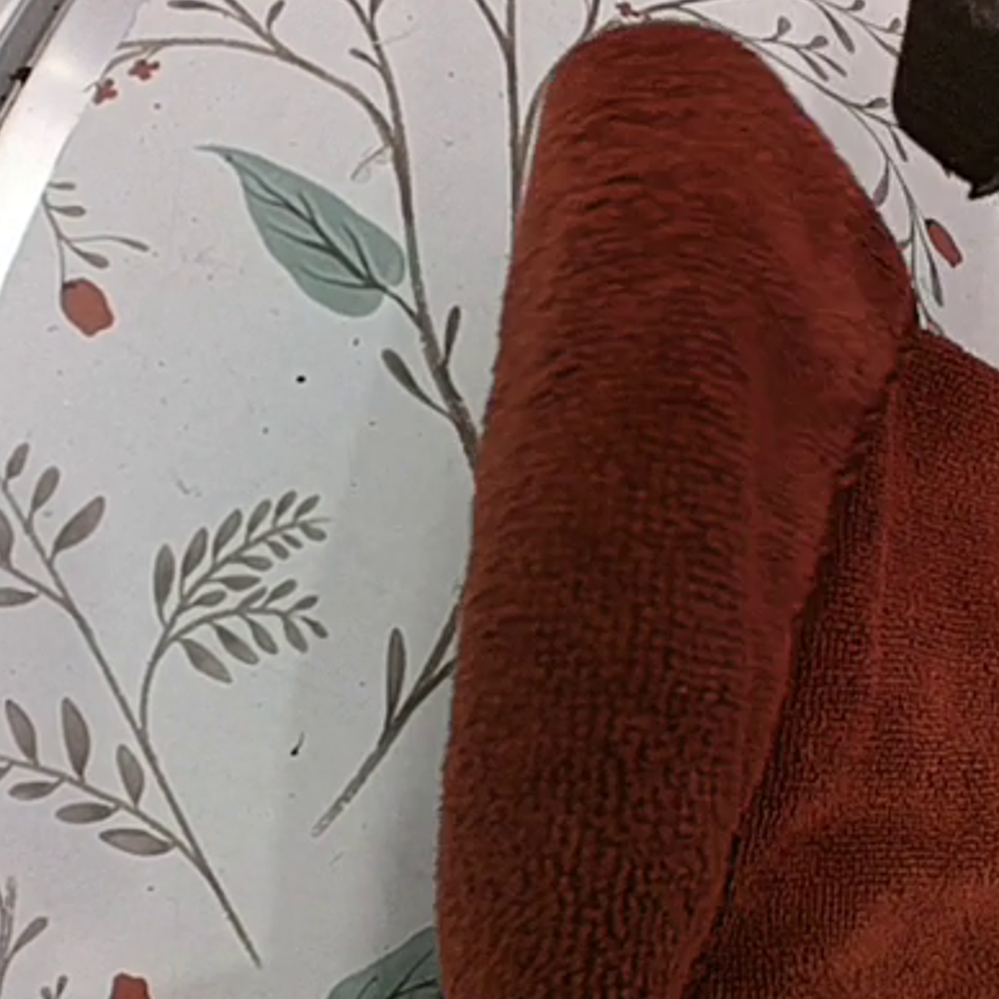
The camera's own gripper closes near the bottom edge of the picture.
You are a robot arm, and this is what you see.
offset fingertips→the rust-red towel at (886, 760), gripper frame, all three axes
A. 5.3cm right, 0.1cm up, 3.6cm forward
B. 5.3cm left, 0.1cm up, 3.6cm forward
A

